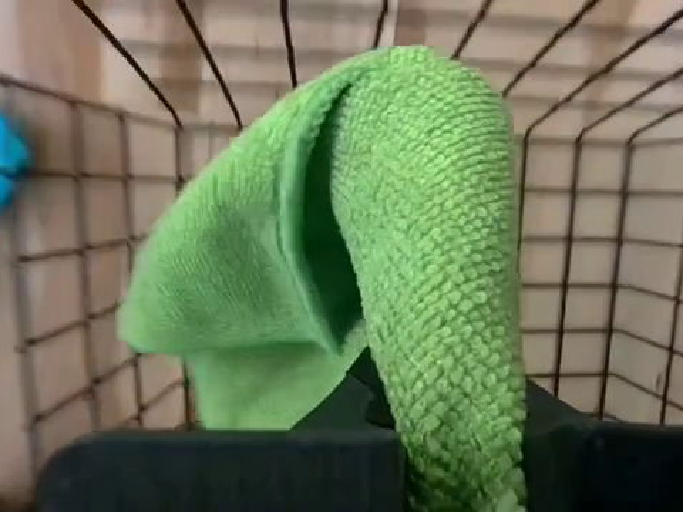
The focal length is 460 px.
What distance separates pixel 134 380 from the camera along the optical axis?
24.2cm

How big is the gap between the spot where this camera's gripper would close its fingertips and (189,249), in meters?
0.062

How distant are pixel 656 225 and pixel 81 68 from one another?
12.02 inches

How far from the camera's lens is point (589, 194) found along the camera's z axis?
0.240 m

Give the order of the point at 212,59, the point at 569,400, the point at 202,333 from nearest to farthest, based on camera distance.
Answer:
the point at 202,333
the point at 212,59
the point at 569,400

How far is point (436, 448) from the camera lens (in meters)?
0.060

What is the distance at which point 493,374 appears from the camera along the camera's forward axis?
6.3 cm

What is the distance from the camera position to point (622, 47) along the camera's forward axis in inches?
9.07

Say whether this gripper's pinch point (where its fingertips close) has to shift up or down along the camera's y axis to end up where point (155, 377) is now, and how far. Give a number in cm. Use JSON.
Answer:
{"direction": "down", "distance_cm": 4.2}

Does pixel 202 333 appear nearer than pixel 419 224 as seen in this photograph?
No

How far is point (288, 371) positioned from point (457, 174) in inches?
3.25

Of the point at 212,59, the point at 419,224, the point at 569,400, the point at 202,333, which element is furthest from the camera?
the point at 569,400

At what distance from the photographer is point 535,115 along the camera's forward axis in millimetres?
234

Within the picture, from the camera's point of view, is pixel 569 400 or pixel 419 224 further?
pixel 569 400

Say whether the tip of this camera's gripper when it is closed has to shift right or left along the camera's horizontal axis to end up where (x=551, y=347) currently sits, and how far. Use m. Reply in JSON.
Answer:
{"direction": "right", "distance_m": 0.099}

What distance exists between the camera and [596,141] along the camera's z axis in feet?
0.777

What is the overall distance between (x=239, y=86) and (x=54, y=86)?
0.083m

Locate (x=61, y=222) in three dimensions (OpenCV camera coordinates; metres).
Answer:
(-0.133, -0.016, 0.230)

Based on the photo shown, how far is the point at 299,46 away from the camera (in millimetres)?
224

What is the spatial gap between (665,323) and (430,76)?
0.828 ft

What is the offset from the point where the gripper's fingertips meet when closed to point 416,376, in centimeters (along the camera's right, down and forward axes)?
(-0.9, -0.3, -4.3)

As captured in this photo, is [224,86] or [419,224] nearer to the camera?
[419,224]

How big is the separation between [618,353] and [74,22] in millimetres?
327

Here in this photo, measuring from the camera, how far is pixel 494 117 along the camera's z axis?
3.24 inches

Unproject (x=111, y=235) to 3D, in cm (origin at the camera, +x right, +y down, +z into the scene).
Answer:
(-11.0, -1.0, 23.2)

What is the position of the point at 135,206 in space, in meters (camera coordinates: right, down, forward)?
(-0.098, -0.024, 0.230)

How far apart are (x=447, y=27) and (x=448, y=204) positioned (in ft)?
0.614
